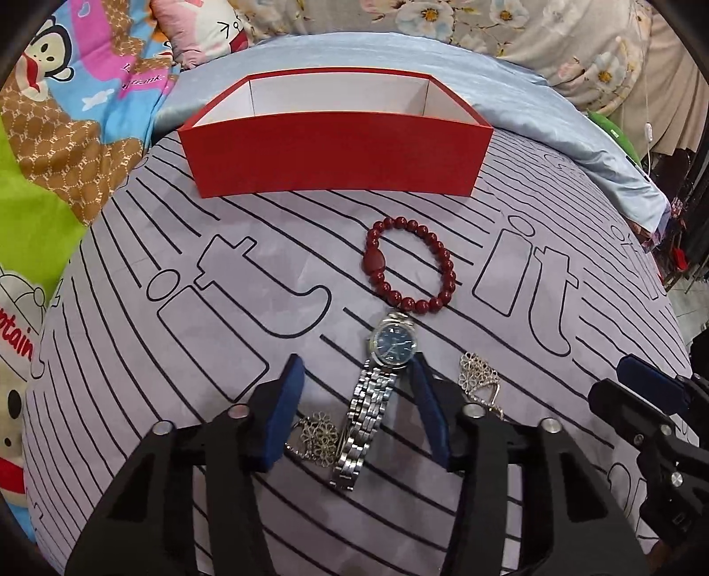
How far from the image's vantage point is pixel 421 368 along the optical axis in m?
0.106

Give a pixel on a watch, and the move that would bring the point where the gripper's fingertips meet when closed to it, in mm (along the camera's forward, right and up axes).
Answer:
(390, 350), offset (-5, 17, 5)

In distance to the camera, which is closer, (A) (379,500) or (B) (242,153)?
(A) (379,500)

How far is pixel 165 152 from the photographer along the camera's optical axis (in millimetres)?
250

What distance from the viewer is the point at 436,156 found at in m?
0.175

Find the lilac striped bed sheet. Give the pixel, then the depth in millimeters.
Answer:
[177, 337], 127 millimeters

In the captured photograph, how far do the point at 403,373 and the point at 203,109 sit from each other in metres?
0.253

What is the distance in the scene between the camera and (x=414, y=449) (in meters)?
0.106

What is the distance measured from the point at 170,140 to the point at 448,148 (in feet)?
1.147

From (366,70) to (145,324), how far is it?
0.340 meters

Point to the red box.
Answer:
[337, 153]

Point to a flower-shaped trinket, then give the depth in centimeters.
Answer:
(319, 437), 10.9 centimeters

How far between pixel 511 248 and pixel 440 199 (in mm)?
67

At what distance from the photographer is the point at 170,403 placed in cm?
10.7

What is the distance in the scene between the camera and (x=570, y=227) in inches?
7.81

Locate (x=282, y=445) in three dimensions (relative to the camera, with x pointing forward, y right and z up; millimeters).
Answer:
(76, -24, -52)

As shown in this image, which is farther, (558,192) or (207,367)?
(558,192)

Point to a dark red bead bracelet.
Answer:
[410, 266]

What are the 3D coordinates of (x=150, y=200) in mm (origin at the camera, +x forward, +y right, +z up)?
(193, -190, 81)

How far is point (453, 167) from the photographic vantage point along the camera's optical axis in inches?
7.16

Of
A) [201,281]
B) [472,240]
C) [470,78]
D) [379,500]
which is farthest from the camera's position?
[470,78]

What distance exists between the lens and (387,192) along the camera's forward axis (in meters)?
0.200
